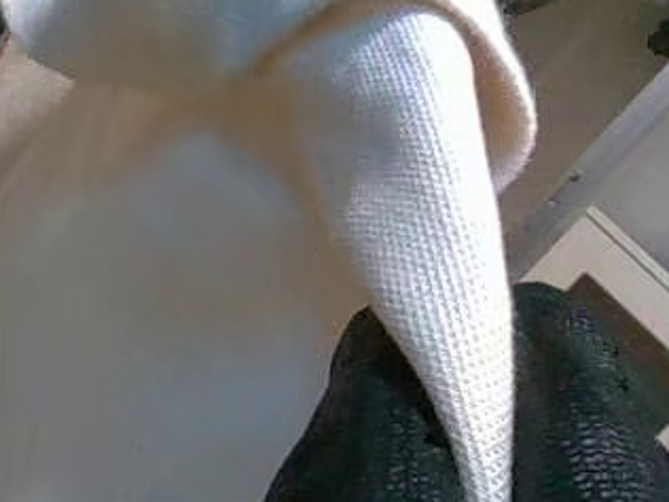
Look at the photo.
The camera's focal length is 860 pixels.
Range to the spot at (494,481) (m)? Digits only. 0.064
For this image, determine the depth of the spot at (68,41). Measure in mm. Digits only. 136
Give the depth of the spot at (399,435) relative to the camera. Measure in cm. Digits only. 6.3
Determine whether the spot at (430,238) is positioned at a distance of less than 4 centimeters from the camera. No.
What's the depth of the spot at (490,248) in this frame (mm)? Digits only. 70
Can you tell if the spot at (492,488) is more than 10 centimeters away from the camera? No.
